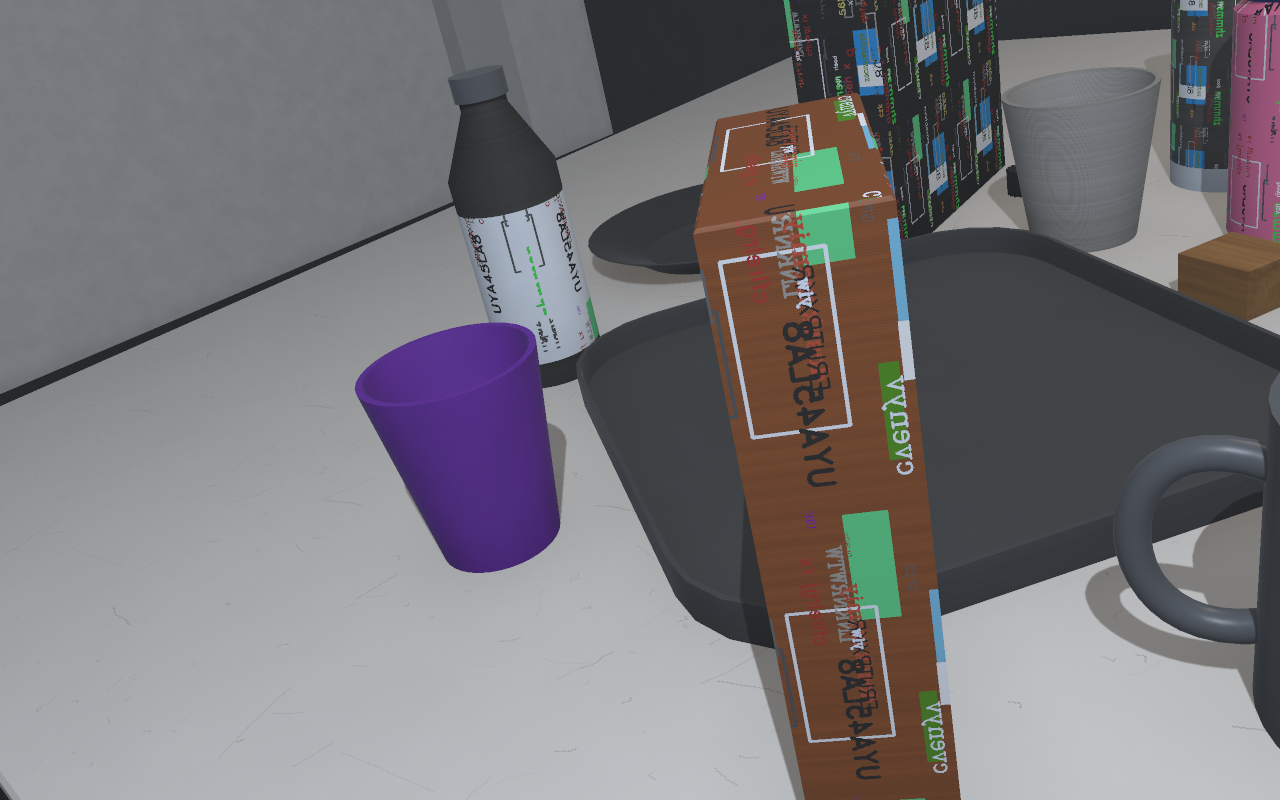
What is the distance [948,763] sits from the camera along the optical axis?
254 mm

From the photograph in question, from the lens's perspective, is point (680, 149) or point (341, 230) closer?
point (680, 149)

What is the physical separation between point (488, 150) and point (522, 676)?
11.43 inches

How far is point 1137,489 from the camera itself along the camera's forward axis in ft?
0.954

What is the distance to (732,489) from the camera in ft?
1.519

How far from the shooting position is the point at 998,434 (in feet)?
1.499

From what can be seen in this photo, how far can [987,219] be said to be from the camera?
2.295 ft

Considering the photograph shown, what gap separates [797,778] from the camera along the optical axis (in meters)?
0.317

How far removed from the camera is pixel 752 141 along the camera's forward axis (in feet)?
0.822

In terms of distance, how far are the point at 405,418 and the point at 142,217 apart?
2980mm

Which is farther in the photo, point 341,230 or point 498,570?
point 341,230

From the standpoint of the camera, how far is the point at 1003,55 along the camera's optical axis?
112.3cm

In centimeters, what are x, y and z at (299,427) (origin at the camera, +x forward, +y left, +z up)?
(63.4, 20.4, -1.6)

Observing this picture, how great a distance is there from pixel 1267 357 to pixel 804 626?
1.079 ft

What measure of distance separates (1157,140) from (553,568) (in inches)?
23.10

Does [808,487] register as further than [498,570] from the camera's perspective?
No

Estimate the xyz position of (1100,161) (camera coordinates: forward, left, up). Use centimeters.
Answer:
(58.4, -25.4, 13.2)

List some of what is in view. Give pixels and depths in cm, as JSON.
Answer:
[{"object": "block", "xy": [1233, 274], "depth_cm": 50.1}]
